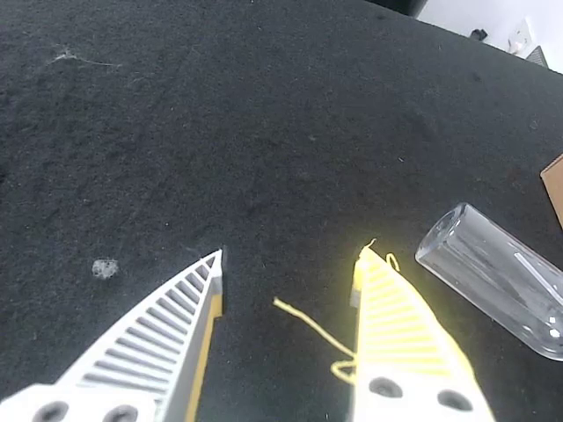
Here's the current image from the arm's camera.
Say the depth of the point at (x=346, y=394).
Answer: 188 millimeters
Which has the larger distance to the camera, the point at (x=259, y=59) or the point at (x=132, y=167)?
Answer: the point at (x=259, y=59)
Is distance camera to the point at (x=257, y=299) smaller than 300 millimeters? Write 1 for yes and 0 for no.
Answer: 1
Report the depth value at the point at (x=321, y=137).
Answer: 270 millimeters
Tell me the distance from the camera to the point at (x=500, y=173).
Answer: 296 millimeters
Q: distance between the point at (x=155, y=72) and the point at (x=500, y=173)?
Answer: 257 millimeters
